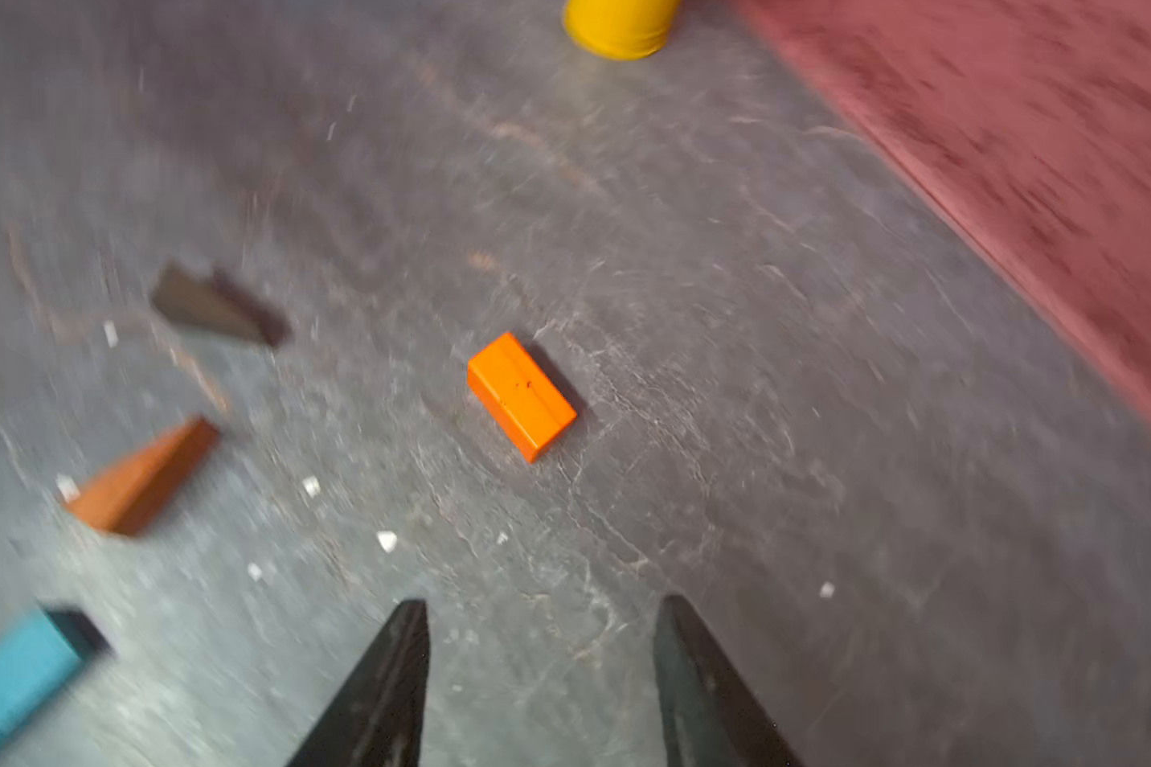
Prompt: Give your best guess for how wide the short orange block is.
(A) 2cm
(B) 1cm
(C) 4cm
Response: C

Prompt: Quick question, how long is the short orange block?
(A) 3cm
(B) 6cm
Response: B

